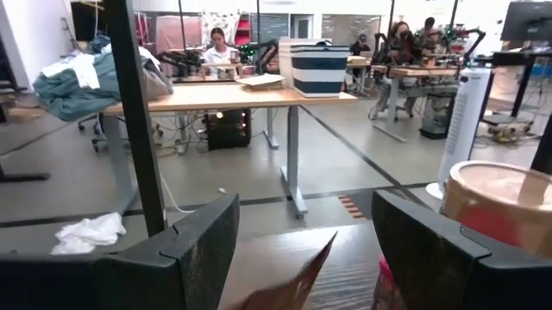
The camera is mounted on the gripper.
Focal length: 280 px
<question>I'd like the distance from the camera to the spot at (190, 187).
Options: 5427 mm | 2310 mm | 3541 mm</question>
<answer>2310 mm</answer>
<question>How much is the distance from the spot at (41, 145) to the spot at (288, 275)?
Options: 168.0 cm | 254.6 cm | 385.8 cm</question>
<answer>385.8 cm</answer>
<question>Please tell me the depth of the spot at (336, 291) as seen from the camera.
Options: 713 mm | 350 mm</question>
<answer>350 mm</answer>
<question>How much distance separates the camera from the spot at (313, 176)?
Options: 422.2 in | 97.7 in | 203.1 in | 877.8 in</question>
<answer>97.7 in</answer>
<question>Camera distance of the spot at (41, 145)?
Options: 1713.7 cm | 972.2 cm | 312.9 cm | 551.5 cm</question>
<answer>312.9 cm</answer>
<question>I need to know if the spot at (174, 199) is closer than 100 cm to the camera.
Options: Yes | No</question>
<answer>No</answer>
